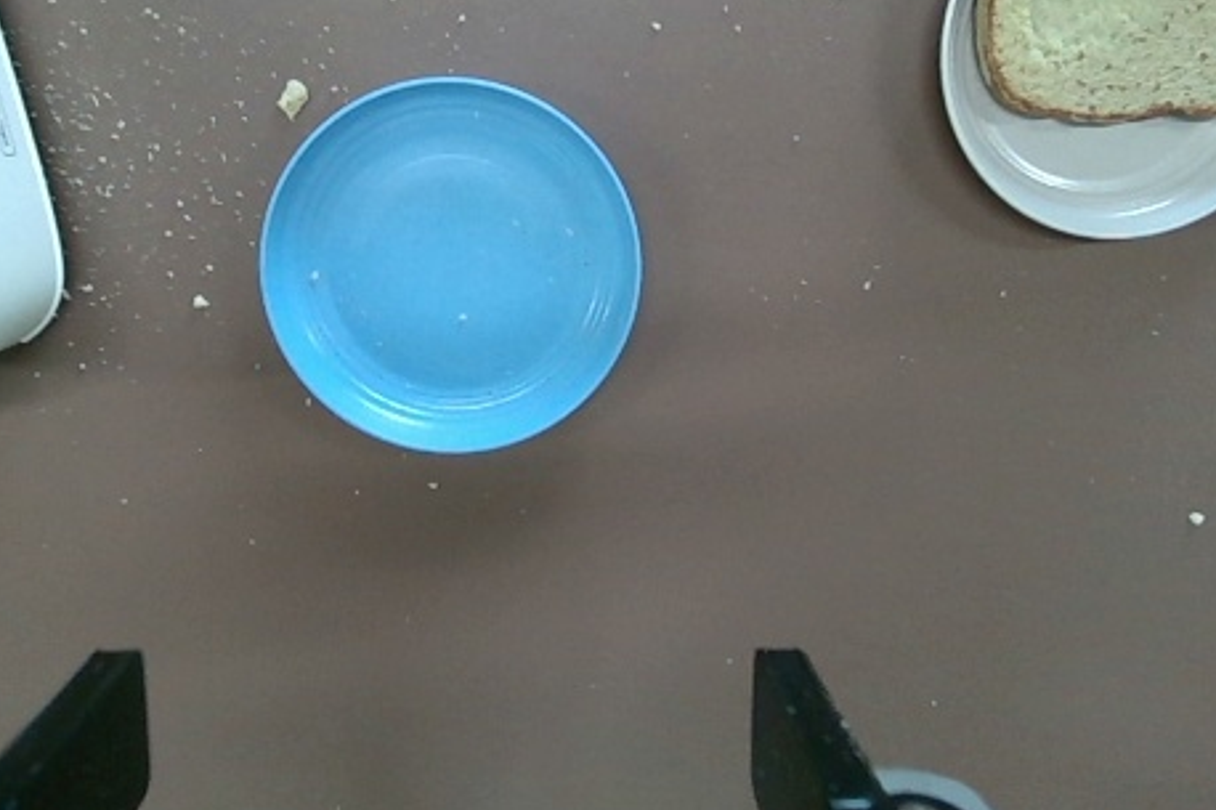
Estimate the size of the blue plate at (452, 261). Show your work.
Real span ≈ 19.8 cm
Edge pixels: (317, 132), (586, 400)
Span in the image = sqrt((586 - 317)^2 + (400 - 132)^2) = 380 px
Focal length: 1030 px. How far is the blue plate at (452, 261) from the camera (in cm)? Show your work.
Distance from the camera = focal length * real span / span in the image = 1030 * 19.8 / 380 = 53.7 cm
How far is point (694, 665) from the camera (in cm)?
60.5
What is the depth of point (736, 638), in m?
0.602
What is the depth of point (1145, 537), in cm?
59.2
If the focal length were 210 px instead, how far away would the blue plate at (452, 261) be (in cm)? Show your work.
Distance from the camera = focal length * real span / span in the image = 210 * 19.8 / 380 = 10.9 cm
